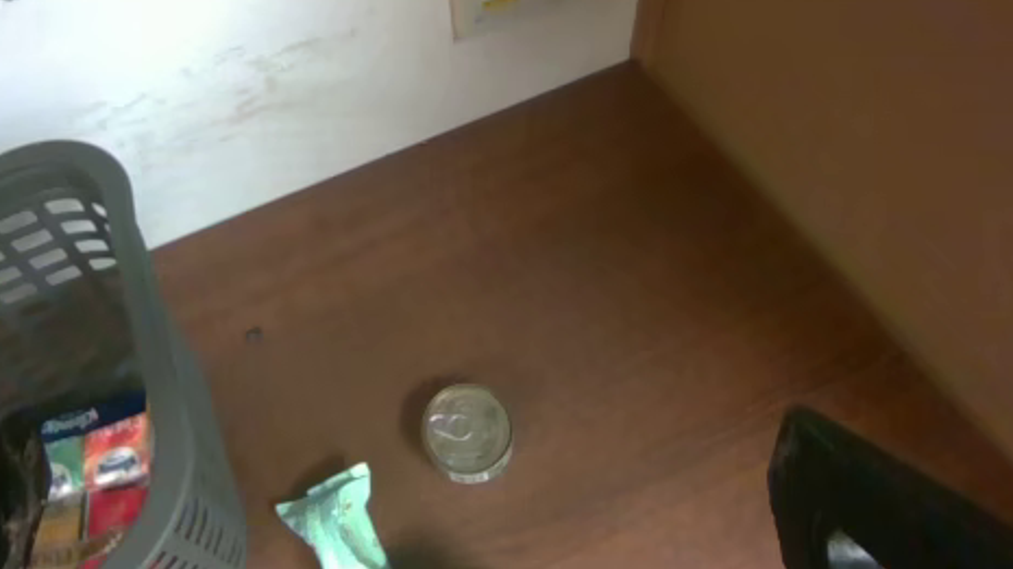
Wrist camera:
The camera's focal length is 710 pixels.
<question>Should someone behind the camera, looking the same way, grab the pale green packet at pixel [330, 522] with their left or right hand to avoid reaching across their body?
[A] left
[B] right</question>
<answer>A</answer>
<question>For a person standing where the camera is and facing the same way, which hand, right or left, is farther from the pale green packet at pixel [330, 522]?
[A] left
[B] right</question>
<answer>B</answer>
